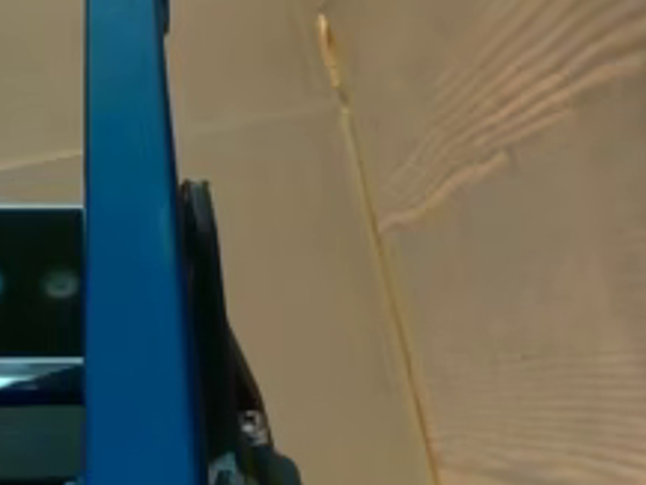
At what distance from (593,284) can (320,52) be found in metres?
0.422

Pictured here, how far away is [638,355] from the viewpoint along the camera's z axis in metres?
0.479

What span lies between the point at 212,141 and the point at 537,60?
377 millimetres

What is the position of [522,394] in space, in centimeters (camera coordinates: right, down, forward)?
(11.5, 9.0, 61.5)

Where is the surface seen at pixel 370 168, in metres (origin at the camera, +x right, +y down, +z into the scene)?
(0.035, -0.062, 0.822)

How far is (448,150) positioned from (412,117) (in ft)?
0.194

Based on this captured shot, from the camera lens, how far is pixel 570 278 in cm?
52.8

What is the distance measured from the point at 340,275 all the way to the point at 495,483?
0.728 ft

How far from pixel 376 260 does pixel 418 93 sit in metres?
0.198

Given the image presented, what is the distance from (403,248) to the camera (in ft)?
2.569

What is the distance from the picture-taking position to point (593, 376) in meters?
0.524

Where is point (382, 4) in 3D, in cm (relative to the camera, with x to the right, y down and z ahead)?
(4.0, -17.3, 72.0)

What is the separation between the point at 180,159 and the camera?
0.824 metres

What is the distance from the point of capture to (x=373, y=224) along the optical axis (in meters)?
0.843

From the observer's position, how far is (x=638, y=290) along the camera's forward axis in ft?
1.535

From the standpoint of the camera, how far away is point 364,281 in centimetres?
83.6

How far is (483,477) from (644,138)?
33.9cm

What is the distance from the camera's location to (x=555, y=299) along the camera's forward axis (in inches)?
21.53
